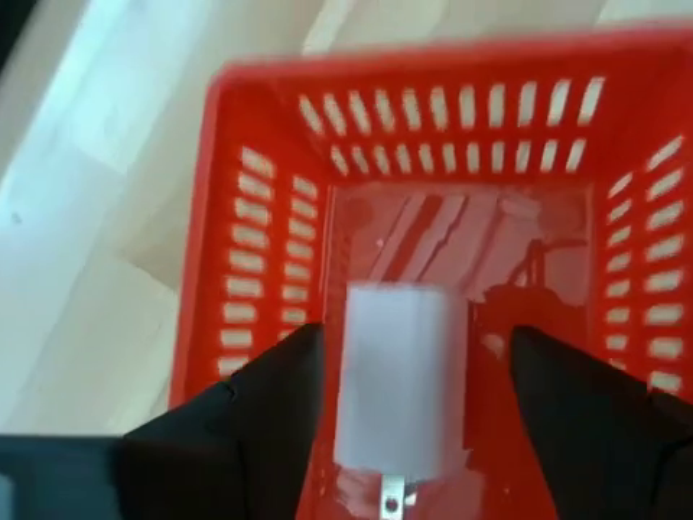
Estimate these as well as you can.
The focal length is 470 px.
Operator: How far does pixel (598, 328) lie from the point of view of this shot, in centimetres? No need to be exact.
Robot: roughly 13 centimetres
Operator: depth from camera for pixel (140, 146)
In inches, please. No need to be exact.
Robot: roughly 8 inches
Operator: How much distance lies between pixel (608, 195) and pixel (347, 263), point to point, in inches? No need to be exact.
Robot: roughly 3 inches
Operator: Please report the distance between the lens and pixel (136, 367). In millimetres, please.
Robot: roughly 179 millimetres
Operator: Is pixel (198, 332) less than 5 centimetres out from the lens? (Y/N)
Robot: N
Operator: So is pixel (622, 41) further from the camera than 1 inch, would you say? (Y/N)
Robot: Y
